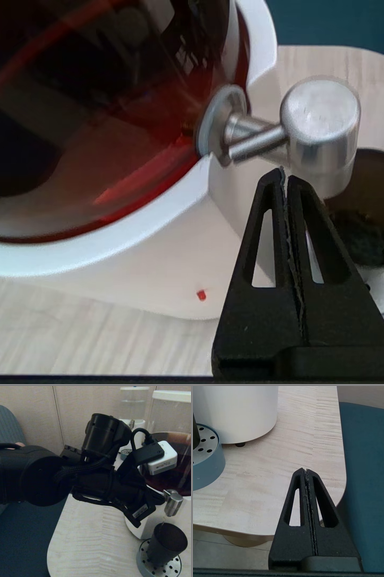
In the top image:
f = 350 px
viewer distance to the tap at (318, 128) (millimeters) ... 109
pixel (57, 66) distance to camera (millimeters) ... 112
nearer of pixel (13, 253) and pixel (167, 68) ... pixel (167, 68)
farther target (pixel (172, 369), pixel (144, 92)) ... pixel (172, 369)
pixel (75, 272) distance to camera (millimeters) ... 164
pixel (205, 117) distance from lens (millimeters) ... 152
